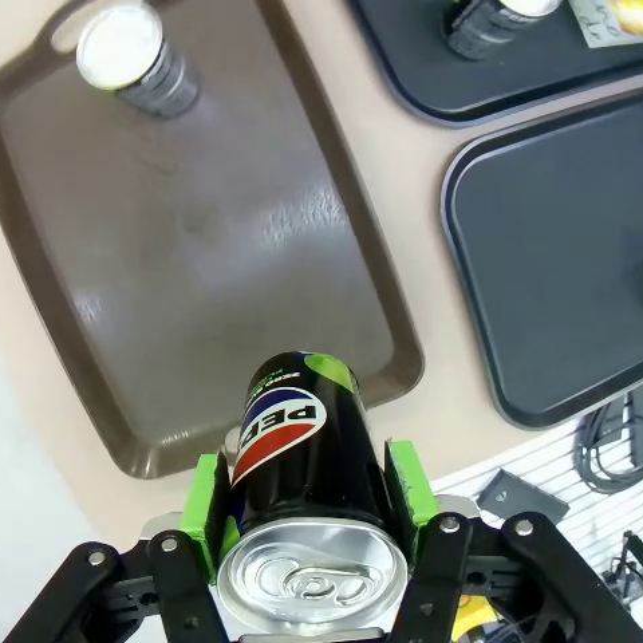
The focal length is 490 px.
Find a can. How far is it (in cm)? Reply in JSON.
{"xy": [315, 565], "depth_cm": 10.6}
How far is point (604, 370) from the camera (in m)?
0.39
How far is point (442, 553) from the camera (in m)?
0.09
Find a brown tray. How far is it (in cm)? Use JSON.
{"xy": [193, 247], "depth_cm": 38.4}
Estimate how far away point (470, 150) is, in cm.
34.6
